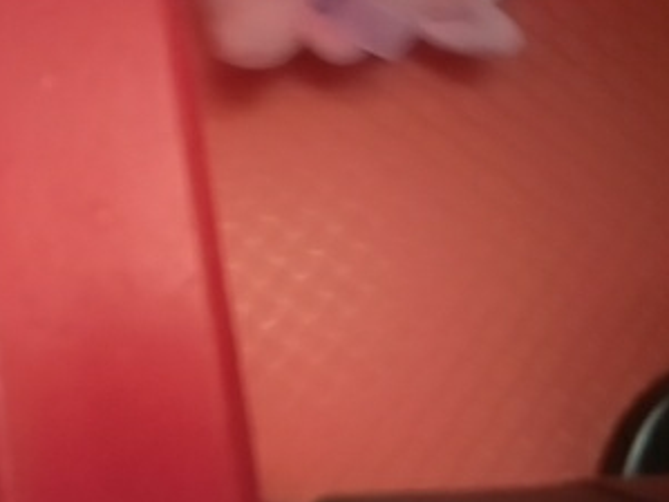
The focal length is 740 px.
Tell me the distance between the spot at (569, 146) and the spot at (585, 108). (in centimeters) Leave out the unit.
1.2
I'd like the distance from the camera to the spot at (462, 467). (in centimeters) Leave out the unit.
21.1
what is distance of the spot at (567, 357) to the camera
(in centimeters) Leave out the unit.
22.2
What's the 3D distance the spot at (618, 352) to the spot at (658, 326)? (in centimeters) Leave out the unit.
1.4
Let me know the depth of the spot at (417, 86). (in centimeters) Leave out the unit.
22.4
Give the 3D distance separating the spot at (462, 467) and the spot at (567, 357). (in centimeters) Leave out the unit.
4.3
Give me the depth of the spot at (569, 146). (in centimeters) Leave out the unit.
23.1
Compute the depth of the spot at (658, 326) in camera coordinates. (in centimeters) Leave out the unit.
22.9
